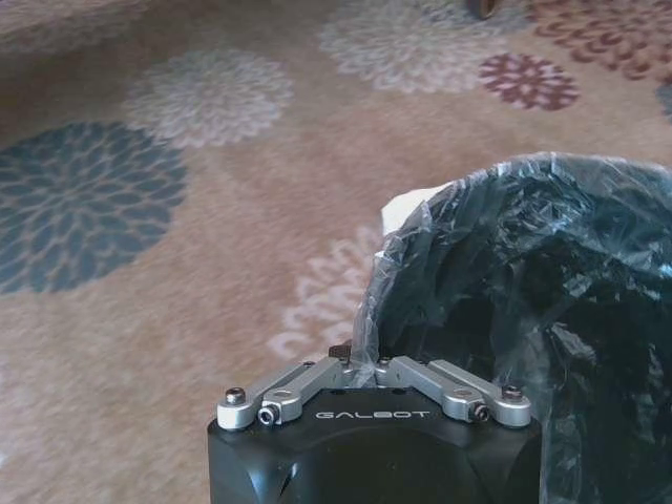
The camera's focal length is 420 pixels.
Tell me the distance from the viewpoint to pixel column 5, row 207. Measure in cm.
Approx. 65.3 centimeters
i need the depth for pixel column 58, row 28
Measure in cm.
Approx. 95.4 centimeters
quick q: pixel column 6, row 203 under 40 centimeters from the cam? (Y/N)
N
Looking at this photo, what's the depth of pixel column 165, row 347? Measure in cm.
Approx. 53.2 centimeters
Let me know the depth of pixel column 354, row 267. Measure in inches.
Approx. 24.0 inches
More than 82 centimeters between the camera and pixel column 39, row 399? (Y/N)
N
